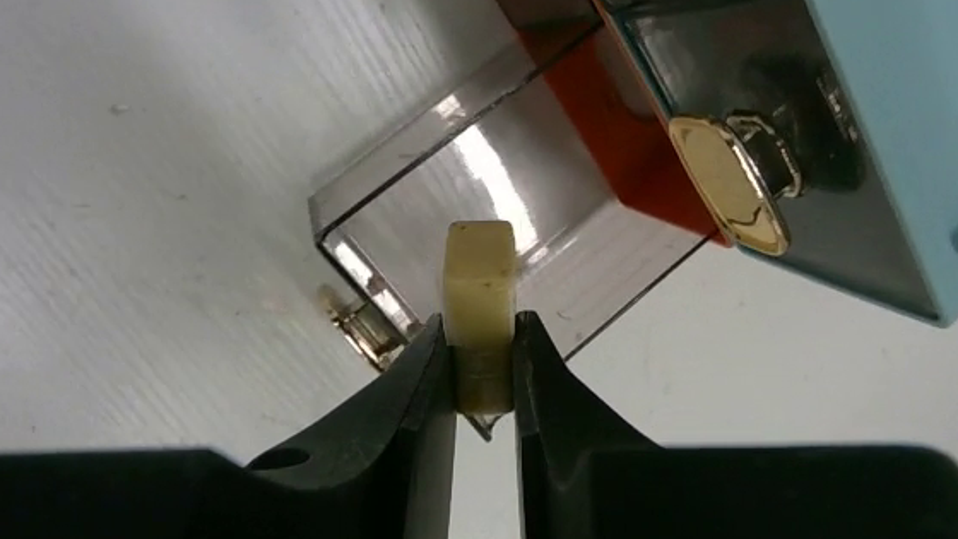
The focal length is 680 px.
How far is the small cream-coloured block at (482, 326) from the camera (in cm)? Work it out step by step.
Actual size ≈ 1.3 cm
Opposite edges: (443, 326), (514, 326)
Size in the image = 514 - 443 = 71 px
Depth = focal length * actual size / size in the image = 680 * 1.3 / 71 = 12.5 cm
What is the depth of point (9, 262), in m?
0.210
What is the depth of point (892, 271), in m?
0.146
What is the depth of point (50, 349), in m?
0.219
